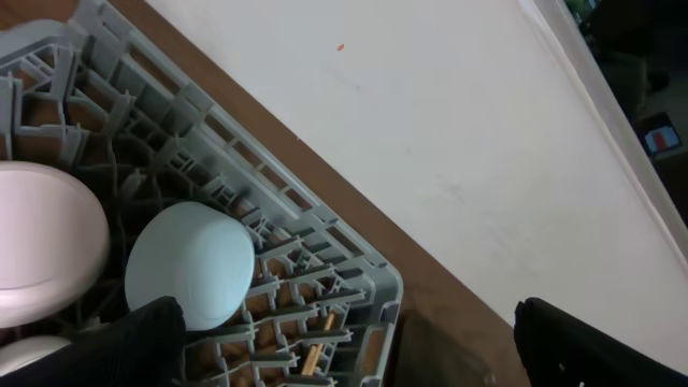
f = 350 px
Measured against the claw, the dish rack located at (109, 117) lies left.
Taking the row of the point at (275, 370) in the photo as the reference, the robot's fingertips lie above it.
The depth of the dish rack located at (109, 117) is 34.2 cm.
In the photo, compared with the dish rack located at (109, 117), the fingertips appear lower.
